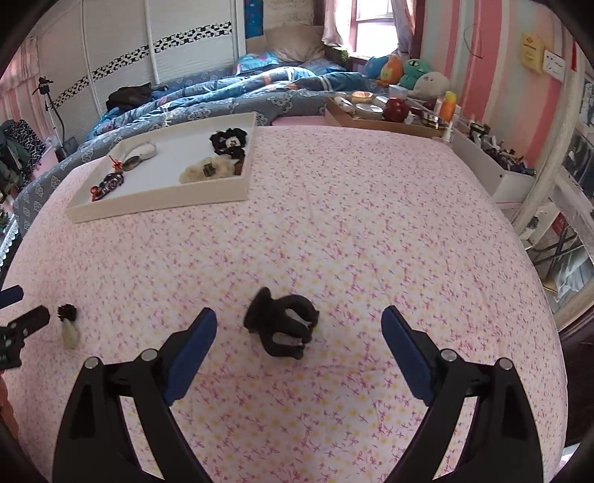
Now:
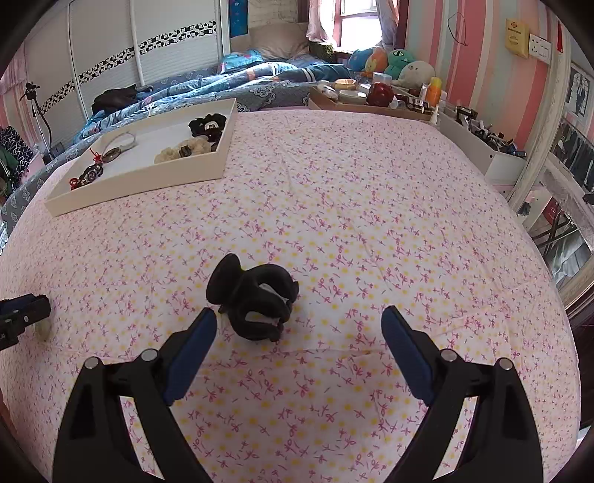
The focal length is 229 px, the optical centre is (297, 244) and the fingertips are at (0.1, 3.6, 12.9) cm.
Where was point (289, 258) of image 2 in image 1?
[309, 285]
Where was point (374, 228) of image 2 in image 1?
[385, 257]
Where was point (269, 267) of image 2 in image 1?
[295, 297]
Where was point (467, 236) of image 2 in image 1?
[469, 264]
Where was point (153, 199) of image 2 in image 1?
[178, 217]
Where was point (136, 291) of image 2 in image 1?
[168, 308]
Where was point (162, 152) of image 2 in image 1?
[186, 170]
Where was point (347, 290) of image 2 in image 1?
[359, 315]
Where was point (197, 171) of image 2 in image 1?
[222, 193]
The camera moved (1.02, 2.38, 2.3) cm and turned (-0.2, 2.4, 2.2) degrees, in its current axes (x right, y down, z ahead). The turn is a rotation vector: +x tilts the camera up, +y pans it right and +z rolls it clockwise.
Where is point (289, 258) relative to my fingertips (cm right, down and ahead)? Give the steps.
Match in image 1: (309, 285)
Lens distortion: small
Without the rotation = (309, 285) rotated by (0.2, -2.4, -2.2) degrees = (301, 284)
Parallax in y = 284 − 258 = 26 px
Pixels from centre = 284 − 244 = 40 px
Depth = (focal length × move down − pixels from centre × move ahead) / parallax = (229 × 2.38 − 40 × 2.3) / 26 = (545.02 − 92) / 26 = 453.02 / 26 = 17.4 cm
Right of the camera = (x − centre x) × depth / focal length = (289 − 297) × 17.4 / 229 = -0.6 cm
Down from the camera = (y − centre y) × depth / focal length = (258 − 244) × 17.4 / 229 = 1.1 cm
From the fingertips = (right, down, depth) − fingertips = (-0.6, 1.1, 17.4) − (0.1, 3.6, 12.9) = (-0.7, -2.5, 4.5) cm
Is that point where the fingertips would close? no
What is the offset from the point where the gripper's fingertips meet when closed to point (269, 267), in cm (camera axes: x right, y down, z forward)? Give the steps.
Match in image 1: (295, 297)
Lens distortion: too large to triangulate
Depth by eye ≈ 13.5 cm
Right of the camera = (x − centre x) × depth / focal length = (269 − 297) × 13.5 / 229 = -1.7 cm
Down from the camera = (y − centre y) × depth / focal length = (267 − 244) × 13.5 / 229 = 1.4 cm
From the fingertips = (right, down, depth) − fingertips = (-1.7, 1.4, 13.5) − (0.1, 3.6, 12.9) = (-1.8, -2.2, 0.6) cm
Is that point where the fingertips would close? no
